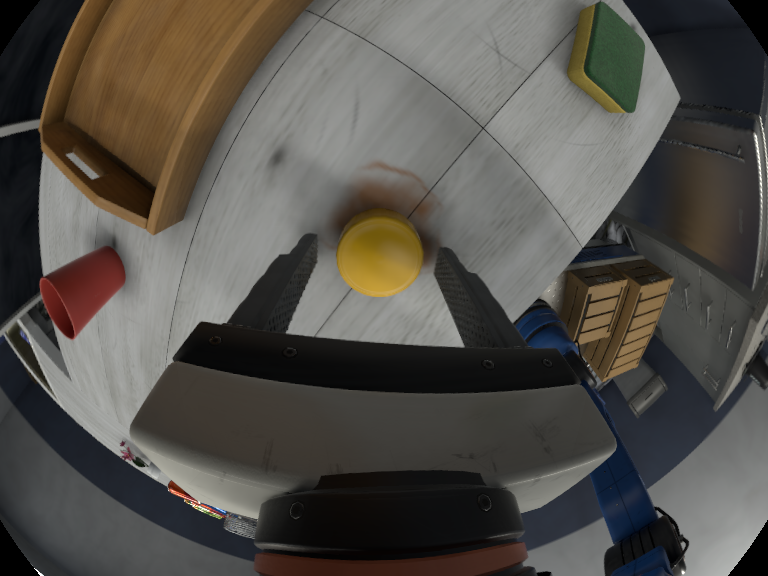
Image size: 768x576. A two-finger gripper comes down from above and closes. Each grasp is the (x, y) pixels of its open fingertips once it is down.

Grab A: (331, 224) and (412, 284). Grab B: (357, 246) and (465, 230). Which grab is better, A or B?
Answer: A

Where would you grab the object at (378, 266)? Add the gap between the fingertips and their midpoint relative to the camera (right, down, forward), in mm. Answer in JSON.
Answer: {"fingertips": [[326, 252], [433, 247]], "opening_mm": 85, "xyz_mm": [-3, -30, 211]}

